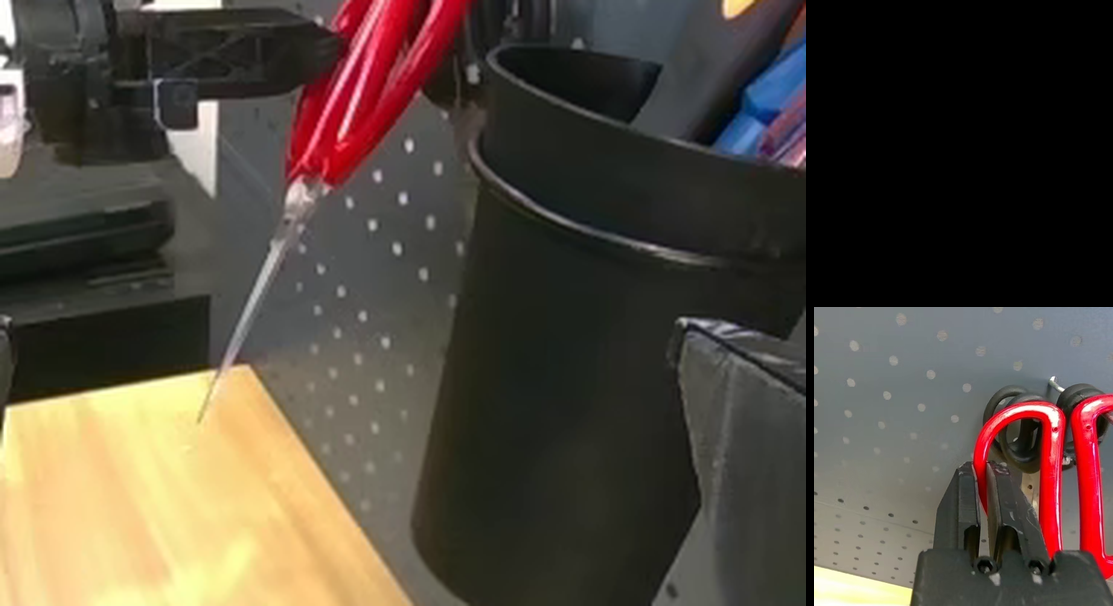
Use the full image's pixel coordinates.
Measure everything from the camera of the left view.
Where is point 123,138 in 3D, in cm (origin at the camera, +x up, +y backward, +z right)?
(5.1, -34.9, -8.6)

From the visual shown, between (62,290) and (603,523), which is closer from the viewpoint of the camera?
(603,523)

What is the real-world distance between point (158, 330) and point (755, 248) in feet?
2.703

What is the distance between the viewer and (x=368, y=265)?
1.762ft

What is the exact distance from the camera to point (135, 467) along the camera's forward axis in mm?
607

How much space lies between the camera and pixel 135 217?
1015mm

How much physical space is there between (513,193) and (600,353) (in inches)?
1.41

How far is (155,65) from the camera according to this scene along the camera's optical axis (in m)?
0.345

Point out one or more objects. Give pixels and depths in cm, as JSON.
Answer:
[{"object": "black cup holder", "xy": [588, 342], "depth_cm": 23.2}]

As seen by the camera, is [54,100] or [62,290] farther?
[62,290]

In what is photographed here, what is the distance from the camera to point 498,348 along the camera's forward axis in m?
0.245

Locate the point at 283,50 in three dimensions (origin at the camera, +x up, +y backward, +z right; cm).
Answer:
(8.1, -36.5, -3.8)

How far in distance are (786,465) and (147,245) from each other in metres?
0.970

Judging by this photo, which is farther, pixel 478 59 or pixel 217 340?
pixel 217 340

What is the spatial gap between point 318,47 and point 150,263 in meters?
0.701

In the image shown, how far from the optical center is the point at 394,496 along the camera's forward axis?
546 mm

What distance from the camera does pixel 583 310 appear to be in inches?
9.02

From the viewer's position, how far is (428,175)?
1.559 ft
